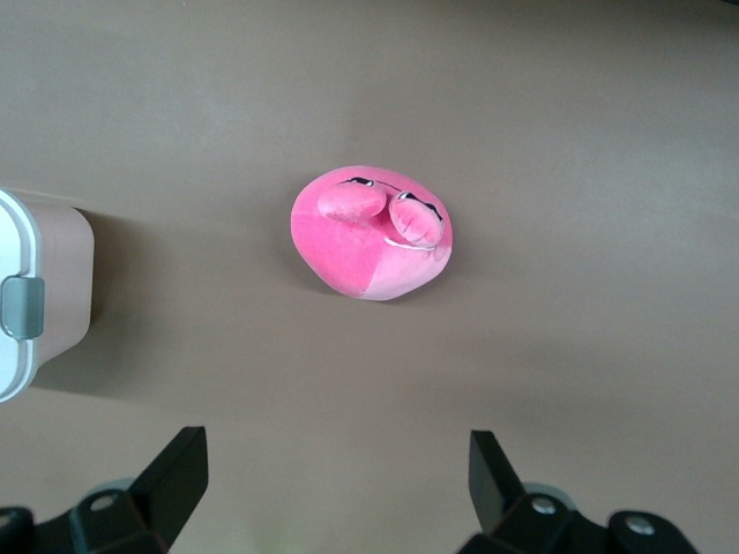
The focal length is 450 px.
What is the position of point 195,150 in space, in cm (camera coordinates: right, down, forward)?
(-22.8, -16.5, 57.3)

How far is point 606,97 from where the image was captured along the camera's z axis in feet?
1.815

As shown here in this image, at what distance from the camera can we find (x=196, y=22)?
0.549 meters

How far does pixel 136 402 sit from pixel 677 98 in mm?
822

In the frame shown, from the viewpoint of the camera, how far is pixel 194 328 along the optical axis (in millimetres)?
610

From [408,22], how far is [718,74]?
1.273 ft

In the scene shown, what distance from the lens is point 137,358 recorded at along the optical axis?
0.618 meters

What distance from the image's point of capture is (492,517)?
0.125 metres

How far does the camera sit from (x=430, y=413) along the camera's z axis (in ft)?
2.040

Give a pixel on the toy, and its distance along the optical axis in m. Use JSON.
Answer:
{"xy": [370, 238], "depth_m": 0.443}

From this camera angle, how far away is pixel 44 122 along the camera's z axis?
1.873ft

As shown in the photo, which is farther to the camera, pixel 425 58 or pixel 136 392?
pixel 136 392

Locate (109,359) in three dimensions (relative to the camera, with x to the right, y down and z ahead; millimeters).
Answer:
(-368, 113, 619)

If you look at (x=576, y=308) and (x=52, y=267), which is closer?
(x=52, y=267)

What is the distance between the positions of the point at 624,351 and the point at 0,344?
743mm

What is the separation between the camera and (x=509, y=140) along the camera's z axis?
0.564 m

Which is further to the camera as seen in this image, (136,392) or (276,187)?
(136,392)

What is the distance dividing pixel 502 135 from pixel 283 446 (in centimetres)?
51.5
